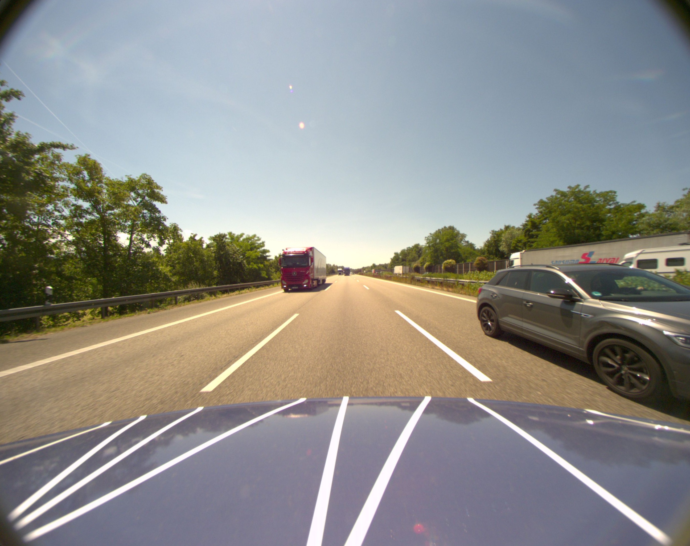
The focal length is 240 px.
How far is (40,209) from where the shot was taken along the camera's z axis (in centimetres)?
1210

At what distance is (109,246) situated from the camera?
43.8 feet

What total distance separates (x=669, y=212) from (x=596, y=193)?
24.8 ft

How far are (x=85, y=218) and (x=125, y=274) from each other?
358cm

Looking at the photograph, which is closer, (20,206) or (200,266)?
(20,206)

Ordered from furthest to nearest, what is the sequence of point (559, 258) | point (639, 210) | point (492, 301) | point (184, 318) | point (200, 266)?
point (639, 210) > point (559, 258) > point (200, 266) > point (184, 318) > point (492, 301)

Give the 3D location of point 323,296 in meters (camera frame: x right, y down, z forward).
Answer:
(-1.58, 1.40, 16.44)

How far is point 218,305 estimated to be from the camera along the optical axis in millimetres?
13494

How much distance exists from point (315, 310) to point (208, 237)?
3271 centimetres

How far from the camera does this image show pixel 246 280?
37.5 metres

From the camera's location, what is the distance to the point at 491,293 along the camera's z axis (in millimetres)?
6036

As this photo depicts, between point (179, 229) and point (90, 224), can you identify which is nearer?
point (90, 224)

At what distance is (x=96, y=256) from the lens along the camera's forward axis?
13655 millimetres

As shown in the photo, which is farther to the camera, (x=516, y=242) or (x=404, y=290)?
(x=516, y=242)

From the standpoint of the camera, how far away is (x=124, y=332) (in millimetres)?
7603

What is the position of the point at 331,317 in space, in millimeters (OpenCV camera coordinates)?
(-560, 1528, 8900)

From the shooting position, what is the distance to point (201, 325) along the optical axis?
816cm

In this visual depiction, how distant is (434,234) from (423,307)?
75.1m

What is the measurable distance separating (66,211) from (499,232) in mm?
57168

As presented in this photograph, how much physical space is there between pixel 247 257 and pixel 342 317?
31.2m

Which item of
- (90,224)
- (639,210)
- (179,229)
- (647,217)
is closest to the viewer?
(90,224)

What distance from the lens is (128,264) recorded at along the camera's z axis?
511 inches

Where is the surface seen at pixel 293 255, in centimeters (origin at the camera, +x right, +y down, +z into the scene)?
(-448, -176, 2053)
